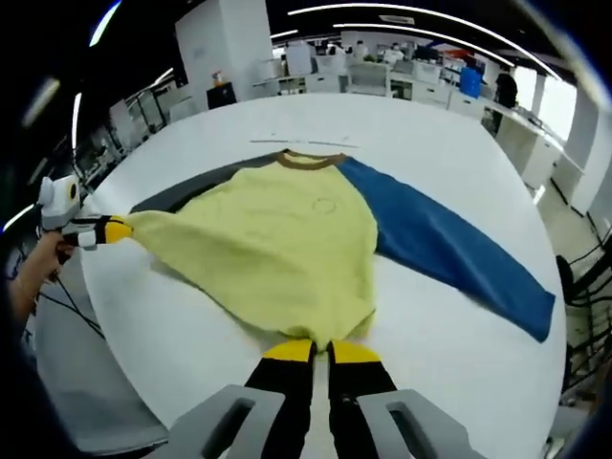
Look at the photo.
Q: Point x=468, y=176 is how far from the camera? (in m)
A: 0.307 m from the camera.
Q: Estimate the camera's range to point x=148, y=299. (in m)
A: That's 0.220 m.
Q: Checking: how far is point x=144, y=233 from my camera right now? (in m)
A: I'd estimate 0.217 m.
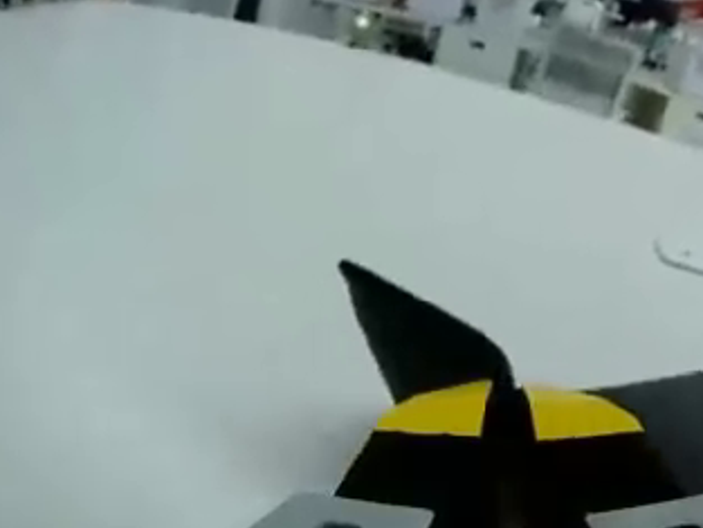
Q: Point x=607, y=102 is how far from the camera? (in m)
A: 1.896 m from the camera.
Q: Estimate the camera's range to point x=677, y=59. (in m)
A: That's 1.828 m.
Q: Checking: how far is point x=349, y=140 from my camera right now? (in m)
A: I'd estimate 0.525 m.
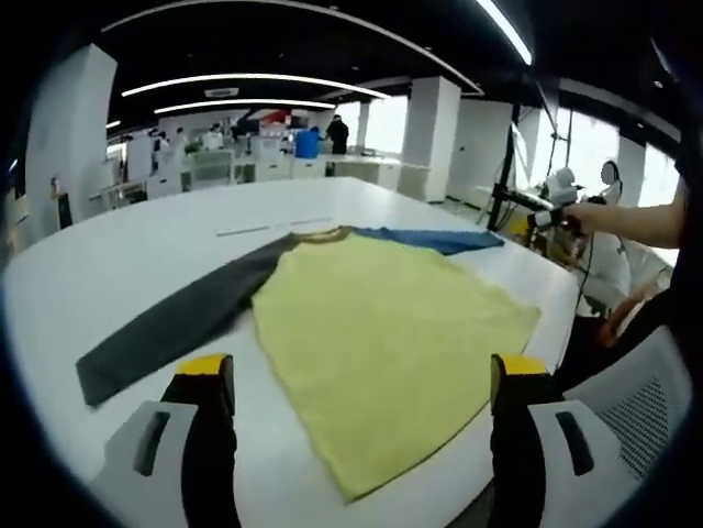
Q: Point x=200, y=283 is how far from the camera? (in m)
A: 0.289 m from the camera.
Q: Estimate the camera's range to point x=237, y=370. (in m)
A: That's 0.186 m.
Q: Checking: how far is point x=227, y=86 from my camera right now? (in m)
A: I'd estimate 4.022 m.
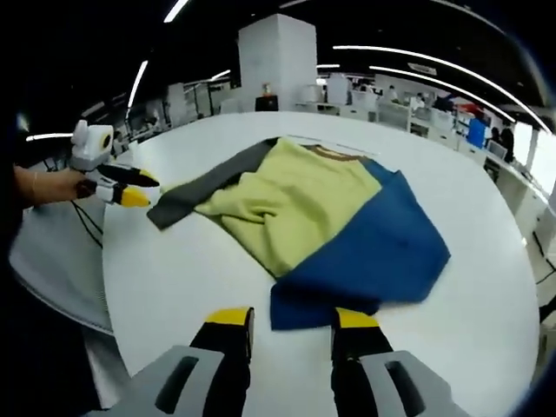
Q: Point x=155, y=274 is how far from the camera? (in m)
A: 0.158 m from the camera.
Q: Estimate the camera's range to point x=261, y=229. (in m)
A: That's 0.194 m.
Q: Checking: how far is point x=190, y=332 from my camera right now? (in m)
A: I'd estimate 0.115 m.
